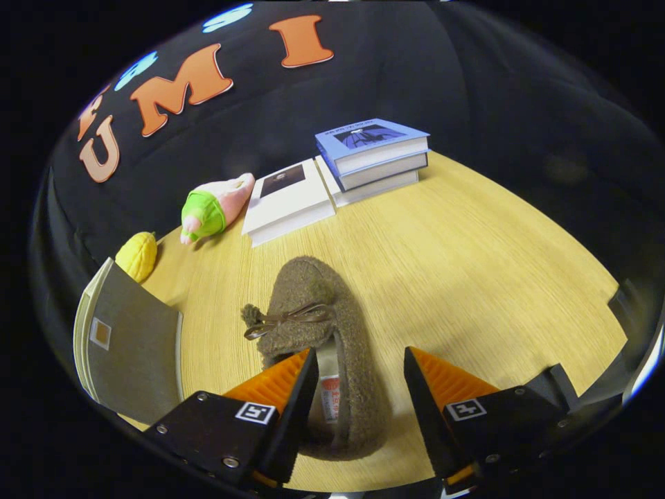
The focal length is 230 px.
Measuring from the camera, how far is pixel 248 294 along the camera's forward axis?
0.308m

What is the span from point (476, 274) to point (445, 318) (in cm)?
7.2

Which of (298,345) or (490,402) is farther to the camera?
(298,345)

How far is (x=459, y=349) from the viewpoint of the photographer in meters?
0.164

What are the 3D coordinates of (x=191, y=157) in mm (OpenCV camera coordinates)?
(-477, -348, 587)

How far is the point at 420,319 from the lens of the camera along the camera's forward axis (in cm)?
20.2

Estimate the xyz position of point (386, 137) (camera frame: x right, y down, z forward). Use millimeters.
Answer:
(87, -224, 341)

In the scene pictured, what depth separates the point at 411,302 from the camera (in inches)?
8.66

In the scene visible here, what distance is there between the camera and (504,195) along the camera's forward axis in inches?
11.73

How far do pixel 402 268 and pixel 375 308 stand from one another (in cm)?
6.6

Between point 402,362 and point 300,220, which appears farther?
point 300,220

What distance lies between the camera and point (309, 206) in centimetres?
36.4

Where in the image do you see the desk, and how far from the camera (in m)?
(464, 264), 0.231 m

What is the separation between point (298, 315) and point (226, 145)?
0.695m

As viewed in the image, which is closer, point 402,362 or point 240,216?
point 402,362

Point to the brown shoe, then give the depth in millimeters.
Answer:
[319,333], 155 millimeters

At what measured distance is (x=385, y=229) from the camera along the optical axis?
0.317m

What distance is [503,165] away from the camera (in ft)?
1.974

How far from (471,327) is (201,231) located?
49.0 centimetres
